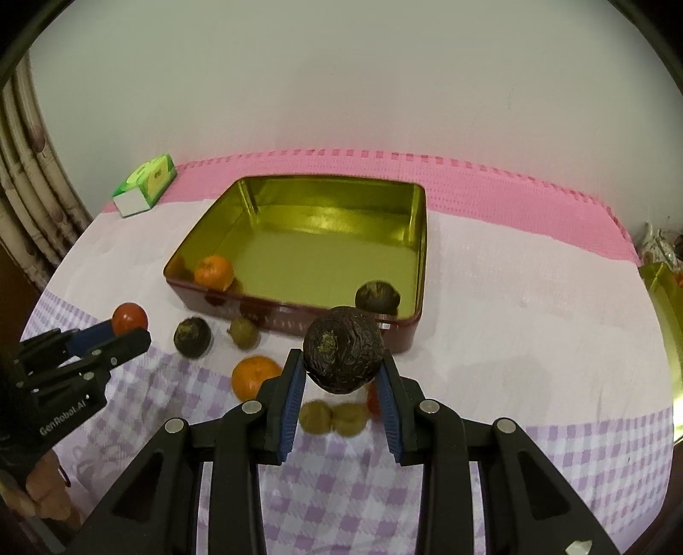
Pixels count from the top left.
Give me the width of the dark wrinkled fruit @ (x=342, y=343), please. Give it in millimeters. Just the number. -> 35
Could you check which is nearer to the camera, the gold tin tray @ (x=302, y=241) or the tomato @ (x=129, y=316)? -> tomato
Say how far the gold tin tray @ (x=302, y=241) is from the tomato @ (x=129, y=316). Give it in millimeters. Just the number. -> 197
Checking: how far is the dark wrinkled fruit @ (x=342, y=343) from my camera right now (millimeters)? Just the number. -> 105
